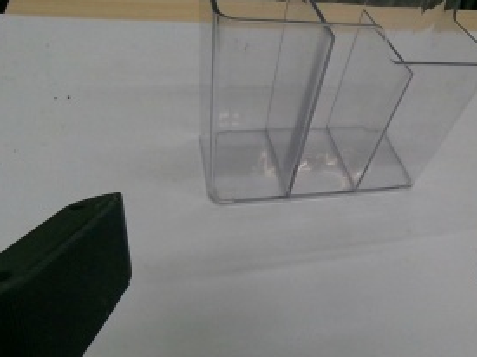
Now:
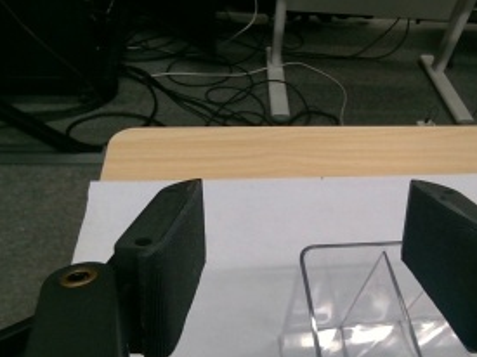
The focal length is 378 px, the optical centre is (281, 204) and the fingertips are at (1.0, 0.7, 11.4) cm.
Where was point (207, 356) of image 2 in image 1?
[120, 150]
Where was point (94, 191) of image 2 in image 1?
out of view
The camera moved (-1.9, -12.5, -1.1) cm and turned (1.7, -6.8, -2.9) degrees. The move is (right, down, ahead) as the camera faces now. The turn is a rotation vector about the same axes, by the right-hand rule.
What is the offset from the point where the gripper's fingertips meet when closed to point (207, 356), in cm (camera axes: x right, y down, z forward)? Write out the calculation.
In image 1: (120, 150)
Lens distortion: small
Without the rotation = (120, 150) rotated by (-1.7, 6.8, 2.9) degrees = (174, 157)
Parallax in y = 157 − 356 = -199 px
Pixels from centre = 157 − 204 = -47 px
Depth = (focal length × move down − pixels from centre × move ahead) ÷ parallax = (378 × (-12.5) − (-47) × (-1.1)) ÷ (-199) = (-4725 − 51.7) ÷ (-199) = -4776.7 ÷ (-199) = 24.0 cm
Right of the camera = (x − centre x) × depth ÷ focal length = (207 − 281) × 24.0 ÷ 378 = -4.7 cm
Down from the camera = (y − centre y) × depth ÷ focal length = (356 − 204) × 24.0 ÷ 378 = 9.7 cm
Offset = (right, down, depth) − fingertips = (-4.7, 9.7, 24.0) − (1.0, 0.7, 11.4) = (-5.7, 9.0, 12.6) cm
If I closed now, would that point be between the fingertips? no
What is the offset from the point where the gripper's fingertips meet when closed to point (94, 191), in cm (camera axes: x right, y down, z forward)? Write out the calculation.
In image 1: out of view, so can't triangulate
Estimated depth ≈ 31.2 cm
Right of the camera = (x − centre x) × depth ÷ focal length = (94 − 281) × 31.2 ÷ 378 = -15.4 cm
Down from the camera = (y − centre y) × depth ÷ focal length = (191 − 204) × 31.2 ÷ 378 = -1.1 cm
Offset = (right, down, depth) − fingertips = (-15.4, -1.1, 31.2) − (1.0, 0.7, 11.4) = (-16.4, -1.8, 19.8) cm
If I closed now, would that point be between the fingertips? no
